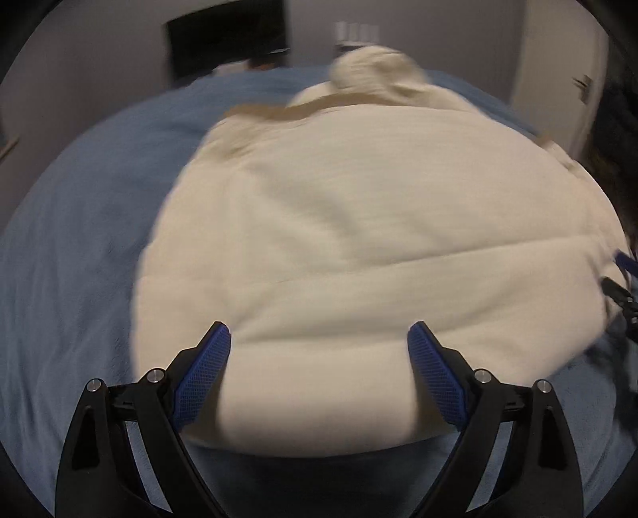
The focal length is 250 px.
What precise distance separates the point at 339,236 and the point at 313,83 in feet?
1.718

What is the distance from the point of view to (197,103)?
449 millimetres

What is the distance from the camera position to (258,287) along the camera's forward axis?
5.27 inches

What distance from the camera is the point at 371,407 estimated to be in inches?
3.70

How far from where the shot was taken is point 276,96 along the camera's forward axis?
1.387ft

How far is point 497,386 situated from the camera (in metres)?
0.062

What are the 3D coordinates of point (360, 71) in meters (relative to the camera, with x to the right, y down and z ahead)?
(0.047, -0.221, 0.218)

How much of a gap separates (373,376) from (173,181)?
0.317 metres

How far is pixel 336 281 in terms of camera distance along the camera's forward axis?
0.127 meters

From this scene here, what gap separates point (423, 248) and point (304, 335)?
7.9 cm

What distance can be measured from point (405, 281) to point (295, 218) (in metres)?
0.076

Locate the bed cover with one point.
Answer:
[71, 279]

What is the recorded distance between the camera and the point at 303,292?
0.125m

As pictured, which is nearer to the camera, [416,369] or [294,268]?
[416,369]

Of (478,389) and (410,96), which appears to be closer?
(478,389)

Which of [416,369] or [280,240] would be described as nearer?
[416,369]

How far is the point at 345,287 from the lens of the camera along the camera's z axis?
12.4 cm

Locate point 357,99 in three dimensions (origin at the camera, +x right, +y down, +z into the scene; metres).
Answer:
(0.042, -0.179, 0.224)
